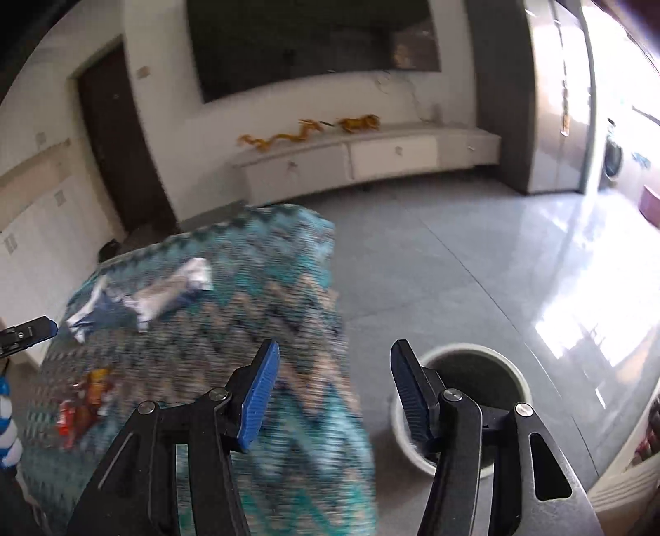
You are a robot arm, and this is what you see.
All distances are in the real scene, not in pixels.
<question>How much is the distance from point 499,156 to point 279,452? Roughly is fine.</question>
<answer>approximately 2.1 metres</answer>
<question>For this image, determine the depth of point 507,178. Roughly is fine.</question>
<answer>approximately 1.5 metres</answer>
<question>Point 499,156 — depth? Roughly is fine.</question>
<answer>approximately 1.5 metres</answer>
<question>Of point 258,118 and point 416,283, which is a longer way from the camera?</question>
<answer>point 258,118</answer>
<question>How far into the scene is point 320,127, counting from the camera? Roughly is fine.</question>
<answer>approximately 1.3 metres</answer>
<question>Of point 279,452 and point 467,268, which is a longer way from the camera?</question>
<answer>point 467,268</answer>
